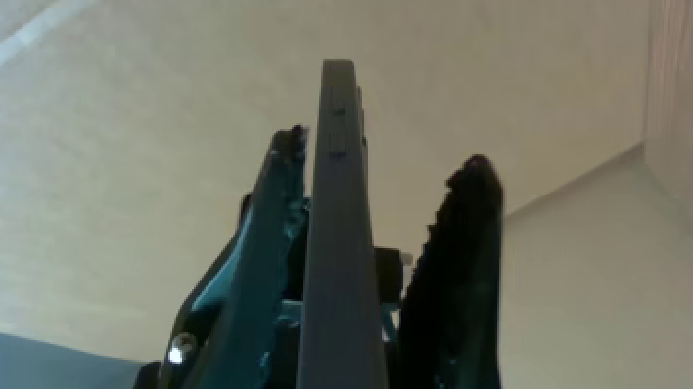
| farther of pixel (243, 356) and pixel (75, 255) | Pixel (75, 255). |
| deeper object, pixel (316, 42) vs pixel (42, 85) | Pixel (316, 42). |
| sensor-to-pixel (441, 110) distance | 64.8 cm. |
| pixel (106, 65) depth (from camera) | 44.7 cm. |
